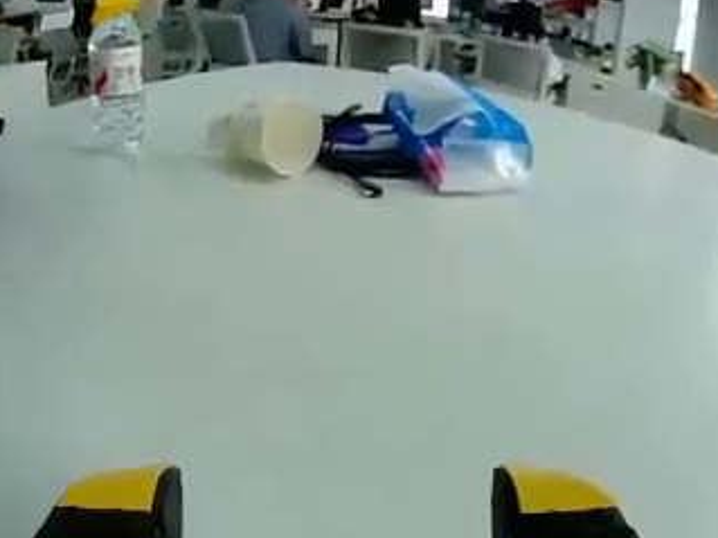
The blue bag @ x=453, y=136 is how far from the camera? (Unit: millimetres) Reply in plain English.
Looking through the camera, the blue bag @ x=453, y=136 is about 388 mm away.

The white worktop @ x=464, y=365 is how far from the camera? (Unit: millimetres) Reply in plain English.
Looking through the camera, the white worktop @ x=464, y=365 is about 217 mm away.

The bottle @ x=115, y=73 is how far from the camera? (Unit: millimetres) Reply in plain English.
Looking through the camera, the bottle @ x=115, y=73 is about 444 mm away.

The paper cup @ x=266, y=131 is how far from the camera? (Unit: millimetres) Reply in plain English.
Looking through the camera, the paper cup @ x=266, y=131 is about 392 mm away.

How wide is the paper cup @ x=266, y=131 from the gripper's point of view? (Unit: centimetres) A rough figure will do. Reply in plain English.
To grasp the paper cup @ x=266, y=131, the gripper must open about 6 cm.

